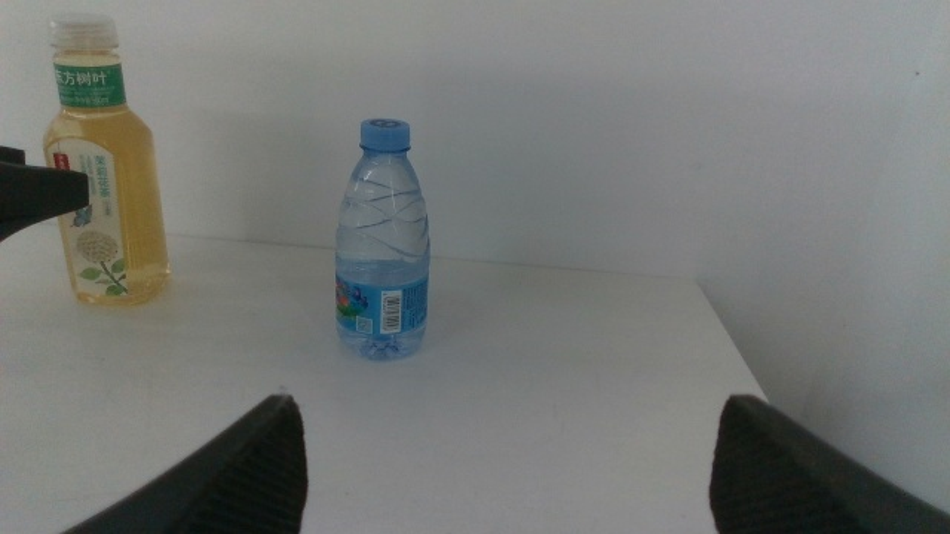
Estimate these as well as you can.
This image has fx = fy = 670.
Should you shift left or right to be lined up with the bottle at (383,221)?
left

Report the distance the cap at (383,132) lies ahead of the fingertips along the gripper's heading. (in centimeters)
32.5

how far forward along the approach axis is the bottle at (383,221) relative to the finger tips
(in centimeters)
32.2

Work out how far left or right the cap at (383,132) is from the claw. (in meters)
left: 0.066

